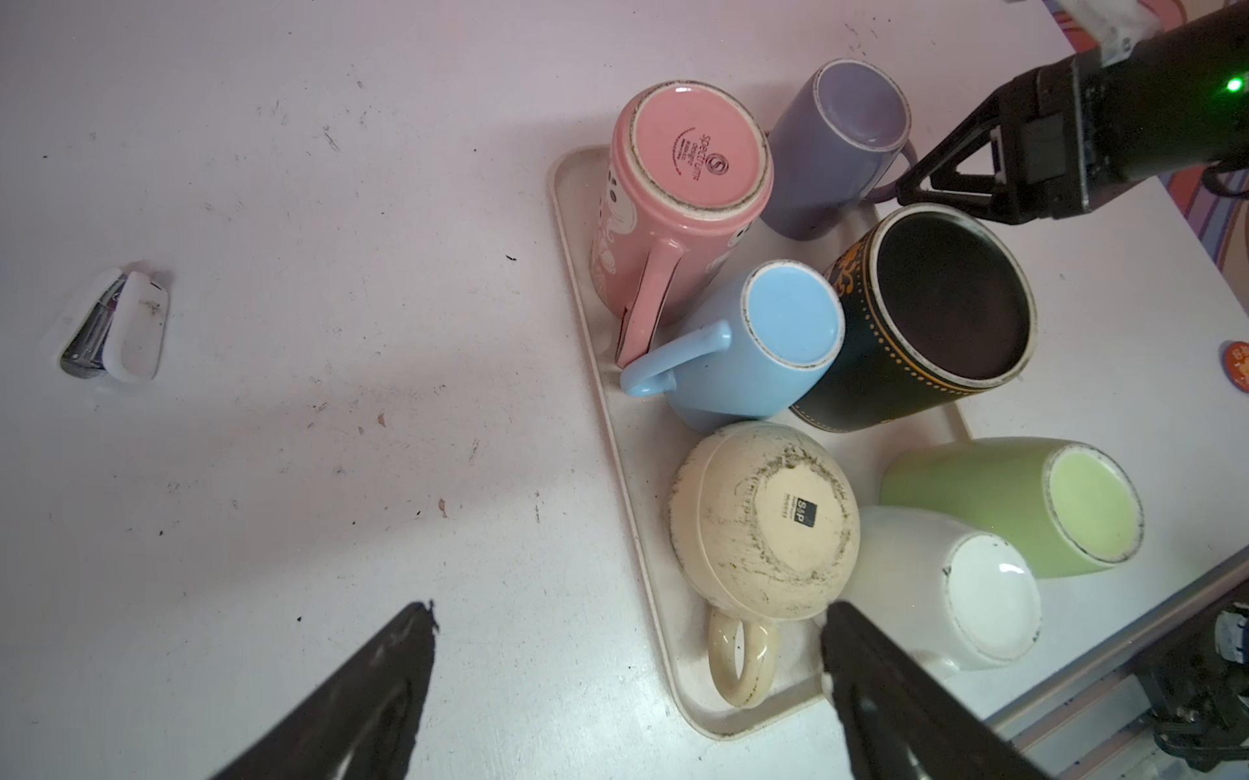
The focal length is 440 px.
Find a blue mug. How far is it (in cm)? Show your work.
Pixel: (756, 345)
Edges: (699, 306), (787, 406)
Size in pixels = √((787 − 699)² + (406 − 306)²) = 133 px
Real size ≈ 6.9 cm
Distance from the camera = focal length × real size ÷ size in pixels = 440 × 6.9 ÷ 133 = 22.8 cm
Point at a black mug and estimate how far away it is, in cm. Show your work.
Pixel: (947, 272)
Edges: (873, 228), (929, 407)
Size in pixels = √((929 − 873)² + (407 − 228)²) = 188 px
Real size ≈ 9.7 cm
Distance from the camera = focal length × real size ÷ size in pixels = 440 × 9.7 ÷ 188 = 22.7 cm
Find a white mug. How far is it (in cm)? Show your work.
Pixel: (761, 505)
Edges: (689, 581), (858, 531)
Size in pixels = √((858 − 689)² + (581 − 531)²) = 176 px
Real size ≈ 8.5 cm
Distance from the camera = focal length × real size ÷ size in pixels = 440 × 8.5 ÷ 176 = 21.2 cm
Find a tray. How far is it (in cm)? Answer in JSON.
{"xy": [652, 440], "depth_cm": 29.7}
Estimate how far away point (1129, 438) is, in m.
0.37
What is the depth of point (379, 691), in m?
0.07
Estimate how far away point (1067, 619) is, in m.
0.32
